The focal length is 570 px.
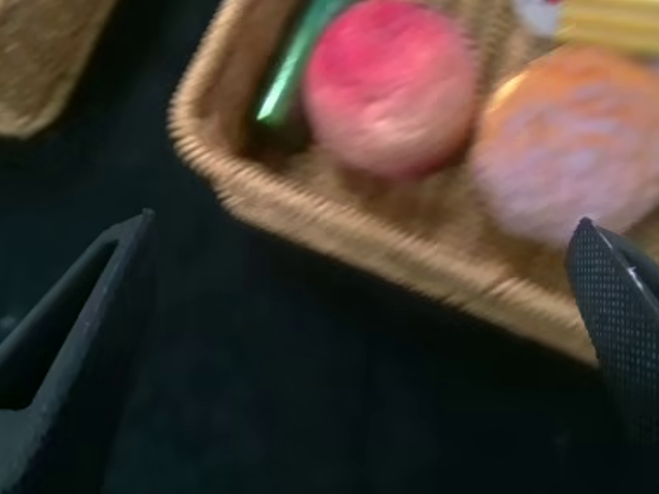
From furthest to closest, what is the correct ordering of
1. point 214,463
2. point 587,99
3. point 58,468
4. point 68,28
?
point 68,28, point 214,463, point 587,99, point 58,468

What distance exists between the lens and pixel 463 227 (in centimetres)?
25.7

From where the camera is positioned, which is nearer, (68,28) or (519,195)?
(519,195)

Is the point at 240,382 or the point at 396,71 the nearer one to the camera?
the point at 396,71

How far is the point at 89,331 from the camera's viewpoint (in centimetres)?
9.1

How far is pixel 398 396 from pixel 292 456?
0.178 ft

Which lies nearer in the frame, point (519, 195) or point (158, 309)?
point (519, 195)

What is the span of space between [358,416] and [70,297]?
0.18 metres

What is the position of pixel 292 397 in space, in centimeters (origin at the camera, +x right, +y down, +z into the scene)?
(-1.7, 6.8, 25.3)

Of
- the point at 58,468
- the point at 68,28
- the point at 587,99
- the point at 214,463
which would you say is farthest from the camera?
the point at 68,28

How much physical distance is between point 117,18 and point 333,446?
0.25m

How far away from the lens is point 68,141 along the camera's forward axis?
0.29m

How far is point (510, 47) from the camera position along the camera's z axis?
27.4 cm

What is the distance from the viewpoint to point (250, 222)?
272mm

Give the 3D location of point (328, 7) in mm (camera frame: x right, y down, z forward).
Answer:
(-1, -106, 251)

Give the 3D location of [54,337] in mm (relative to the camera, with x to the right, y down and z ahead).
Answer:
(-45, 15, 91)

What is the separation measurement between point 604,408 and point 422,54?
0.17 meters

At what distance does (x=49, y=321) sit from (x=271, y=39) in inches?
7.21

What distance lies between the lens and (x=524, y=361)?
0.25 meters

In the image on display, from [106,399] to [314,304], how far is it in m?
0.17

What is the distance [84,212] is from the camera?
27.9 centimetres

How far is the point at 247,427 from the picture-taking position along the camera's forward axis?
0.25 m

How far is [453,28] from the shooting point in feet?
0.69
